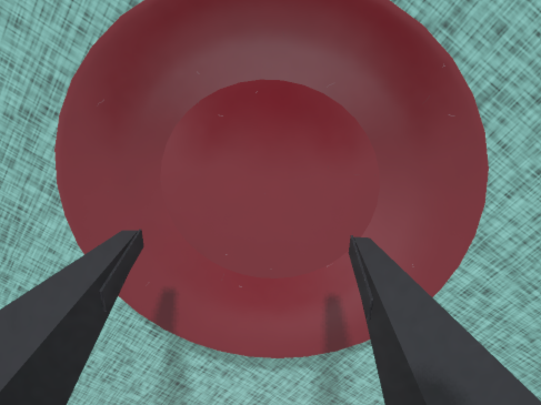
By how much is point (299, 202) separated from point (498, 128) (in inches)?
3.56

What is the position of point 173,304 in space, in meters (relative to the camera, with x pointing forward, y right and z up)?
(0.201, -0.049, -0.052)

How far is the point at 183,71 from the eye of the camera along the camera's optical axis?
0.154 metres

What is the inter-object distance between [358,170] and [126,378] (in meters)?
0.202

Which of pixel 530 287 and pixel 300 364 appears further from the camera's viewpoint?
pixel 300 364

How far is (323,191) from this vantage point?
181mm

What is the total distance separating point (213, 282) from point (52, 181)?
9.3cm

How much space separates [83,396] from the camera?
267 mm

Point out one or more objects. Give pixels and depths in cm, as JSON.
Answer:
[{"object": "plate", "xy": [270, 160], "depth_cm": 17.5}]

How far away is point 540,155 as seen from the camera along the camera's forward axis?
171 millimetres

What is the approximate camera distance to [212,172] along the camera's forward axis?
0.590 feet

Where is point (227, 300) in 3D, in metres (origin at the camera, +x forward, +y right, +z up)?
(0.206, -0.023, -0.051)

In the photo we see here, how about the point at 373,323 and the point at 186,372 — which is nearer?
the point at 373,323

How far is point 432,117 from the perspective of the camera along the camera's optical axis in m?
0.150

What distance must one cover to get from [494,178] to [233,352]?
0.153m

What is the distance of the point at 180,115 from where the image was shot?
0.168m

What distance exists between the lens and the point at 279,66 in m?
0.154
